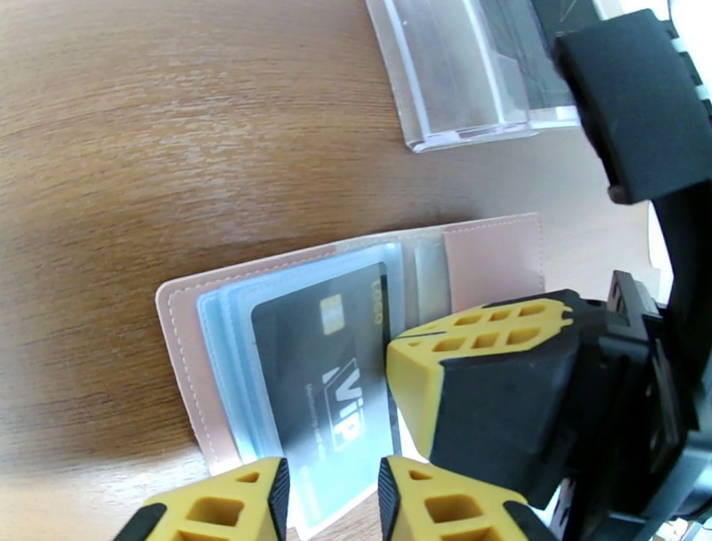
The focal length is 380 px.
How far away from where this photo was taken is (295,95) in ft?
0.35

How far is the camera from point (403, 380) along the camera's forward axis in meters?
0.11

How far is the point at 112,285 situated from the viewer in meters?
0.09

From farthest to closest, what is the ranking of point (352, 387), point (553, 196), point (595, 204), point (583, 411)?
point (595, 204)
point (553, 196)
point (352, 387)
point (583, 411)

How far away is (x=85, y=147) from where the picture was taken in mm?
79

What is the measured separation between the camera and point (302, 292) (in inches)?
4.06

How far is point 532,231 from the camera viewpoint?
14.1cm

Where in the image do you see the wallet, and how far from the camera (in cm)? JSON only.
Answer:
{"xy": [494, 254], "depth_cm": 13.5}

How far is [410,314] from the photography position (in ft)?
0.42

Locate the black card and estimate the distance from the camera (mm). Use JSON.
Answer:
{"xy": [320, 383], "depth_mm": 110}

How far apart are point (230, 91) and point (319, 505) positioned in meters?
0.14

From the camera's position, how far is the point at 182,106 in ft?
0.30

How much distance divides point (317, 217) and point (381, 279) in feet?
0.09

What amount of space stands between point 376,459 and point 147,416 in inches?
3.35

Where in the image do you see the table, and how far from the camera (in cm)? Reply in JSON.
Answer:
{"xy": [178, 133], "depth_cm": 9.2}

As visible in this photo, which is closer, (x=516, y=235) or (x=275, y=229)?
(x=275, y=229)

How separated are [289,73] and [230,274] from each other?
65mm

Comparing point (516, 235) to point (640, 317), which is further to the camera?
point (516, 235)

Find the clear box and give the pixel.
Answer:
(463, 80)

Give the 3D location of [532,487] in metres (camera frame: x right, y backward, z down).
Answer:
(0.055, -0.083, 0.059)

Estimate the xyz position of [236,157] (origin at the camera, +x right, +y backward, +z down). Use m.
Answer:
(-0.029, -0.101, -0.036)
